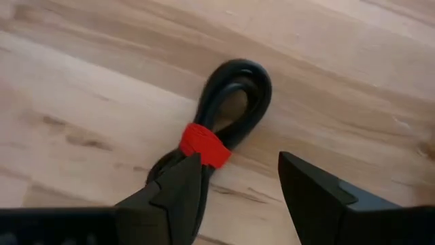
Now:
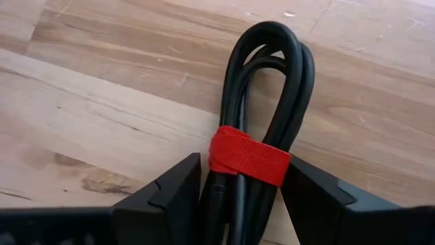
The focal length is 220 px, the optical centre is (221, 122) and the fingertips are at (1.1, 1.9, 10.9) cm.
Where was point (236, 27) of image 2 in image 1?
[188, 20]
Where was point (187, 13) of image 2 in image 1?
[147, 6]
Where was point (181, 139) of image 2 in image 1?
[145, 109]
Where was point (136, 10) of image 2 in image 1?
[105, 0]
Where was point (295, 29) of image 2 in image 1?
[234, 25]
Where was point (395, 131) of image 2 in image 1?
[299, 109]
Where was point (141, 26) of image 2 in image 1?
[108, 14]
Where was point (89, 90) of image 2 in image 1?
[67, 67]
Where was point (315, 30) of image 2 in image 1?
[249, 27]
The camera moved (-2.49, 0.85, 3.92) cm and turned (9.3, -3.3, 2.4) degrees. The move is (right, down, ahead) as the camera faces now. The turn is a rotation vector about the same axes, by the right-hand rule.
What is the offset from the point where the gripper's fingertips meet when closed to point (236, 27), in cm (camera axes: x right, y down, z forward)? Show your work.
Same point in image 1: (188, 20)
Lens distortion: small
Without the rotation = (188, 20) rotated by (-9.3, 3.3, -2.4) degrees = (199, 62)
Disparity in x = 199 - 236 = -37 px
Pixels from centre = 199 - 221 = -22 px
Depth = (focal length · move right - pixels from centre · move ahead) / disparity = (220 · (-2.49) - (-22) · 3.92) / (-37) = (-547.8 - (-86.24)) / (-37) = -461.56 / (-37) = 12.5 cm
Right of the camera = (x - centre x) · depth / focal length = (236 - 221) · 12.5 / 220 = 0.9 cm
Down from the camera = (y - centre y) · depth / focal length = (27 - 122) · 12.5 / 220 = -5.4 cm
From the fingertips = (right, down, depth) - fingertips = (0.9, -5.4, 12.5) - (1.1, 1.9, 10.9) = (-0.2, -7.3, 1.6) cm
Is that point where the fingertips would close? no
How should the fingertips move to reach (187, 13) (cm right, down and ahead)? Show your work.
Same point in image 1: (147, 6)
Lens distortion: small
Without the rotation = (147, 6) rotated by (-9.3, 3.3, -2.4) degrees = (162, 53)
Disparity in y = 53 - 13 = 40 px
Pixels from centre = 53 - 122 = -69 px
Depth = (focal length · move down - pixels from centre · move ahead) / disparity = (220 · 0.85 - (-69) · 3.92) / 40 = (187 - (-270.48)) / 40 = 457.48 / 40 = 11.4 cm
Right of the camera = (x - centre x) · depth / focal length = (187 - 221) · 11.4 / 220 = -1.8 cm
Down from the camera = (y - centre y) · depth / focal length = (13 - 122) · 11.4 / 220 = -5.6 cm
From the fingertips = (right, down, depth) - fingertips = (-1.8, -5.6, 11.4) - (1.1, 1.9, 10.9) = (-2.9, -7.5, 0.5) cm
Is that point where the fingertips would close? no
